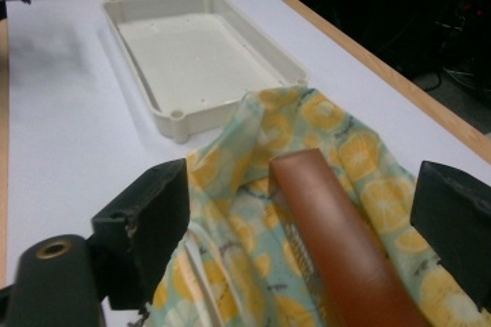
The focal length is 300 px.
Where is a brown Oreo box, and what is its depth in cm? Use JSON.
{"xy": [356, 289], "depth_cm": 19.3}
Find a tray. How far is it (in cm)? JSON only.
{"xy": [203, 57], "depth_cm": 46.0}
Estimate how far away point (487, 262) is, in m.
0.066
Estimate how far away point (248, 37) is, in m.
0.493
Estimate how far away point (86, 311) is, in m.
0.045
